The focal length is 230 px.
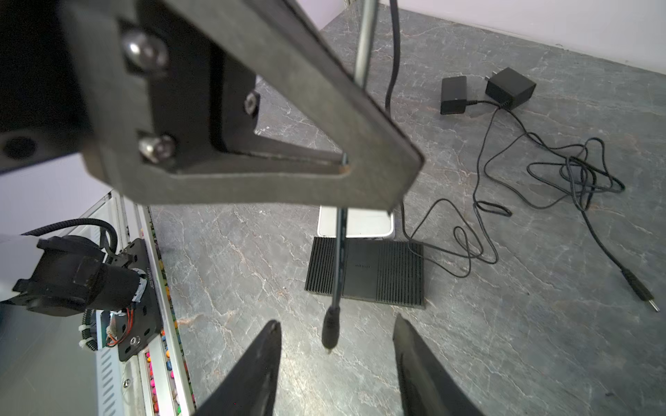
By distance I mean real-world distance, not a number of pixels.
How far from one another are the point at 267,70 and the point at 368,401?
0.298m

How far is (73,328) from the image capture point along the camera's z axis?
41.4 centimetres

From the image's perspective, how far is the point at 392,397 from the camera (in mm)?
238

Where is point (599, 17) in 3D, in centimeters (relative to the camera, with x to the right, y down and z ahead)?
(36.5, -23.8, 32.4)

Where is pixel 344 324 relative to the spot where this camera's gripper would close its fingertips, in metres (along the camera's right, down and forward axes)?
(0.011, 0.090, 0.187)

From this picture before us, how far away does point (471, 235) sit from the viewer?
0.282 metres

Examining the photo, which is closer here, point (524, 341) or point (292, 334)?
point (524, 341)

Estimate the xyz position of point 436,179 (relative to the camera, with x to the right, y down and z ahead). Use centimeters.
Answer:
(14.0, -2.7, 32.8)

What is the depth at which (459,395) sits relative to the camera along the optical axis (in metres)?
0.060

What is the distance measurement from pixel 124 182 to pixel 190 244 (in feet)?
1.371

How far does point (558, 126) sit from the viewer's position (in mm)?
308

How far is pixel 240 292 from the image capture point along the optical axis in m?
0.345

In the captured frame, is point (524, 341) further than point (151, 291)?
No

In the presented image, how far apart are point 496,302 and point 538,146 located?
0.659 feet

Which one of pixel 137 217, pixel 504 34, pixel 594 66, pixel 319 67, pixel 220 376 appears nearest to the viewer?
pixel 319 67

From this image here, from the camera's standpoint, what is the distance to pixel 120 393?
33.2cm

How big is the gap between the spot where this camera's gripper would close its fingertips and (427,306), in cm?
20.8

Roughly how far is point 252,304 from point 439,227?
0.898 feet

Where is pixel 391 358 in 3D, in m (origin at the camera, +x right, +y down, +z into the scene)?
(0.059, 0.161, 0.253)

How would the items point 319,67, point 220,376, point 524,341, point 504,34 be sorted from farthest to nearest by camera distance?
point 504,34, point 220,376, point 524,341, point 319,67

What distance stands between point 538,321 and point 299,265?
27.2 cm

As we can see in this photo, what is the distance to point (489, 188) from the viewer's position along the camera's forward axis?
0.300 metres

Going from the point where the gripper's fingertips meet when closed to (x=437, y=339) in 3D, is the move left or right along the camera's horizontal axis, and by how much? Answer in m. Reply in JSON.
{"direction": "right", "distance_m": 0.108}

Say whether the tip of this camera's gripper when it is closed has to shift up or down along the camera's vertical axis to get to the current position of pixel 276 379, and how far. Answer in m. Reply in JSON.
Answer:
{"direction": "down", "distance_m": 0.020}

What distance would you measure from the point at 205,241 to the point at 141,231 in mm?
180

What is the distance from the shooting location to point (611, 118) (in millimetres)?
292

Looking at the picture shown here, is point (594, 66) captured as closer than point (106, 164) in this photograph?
No
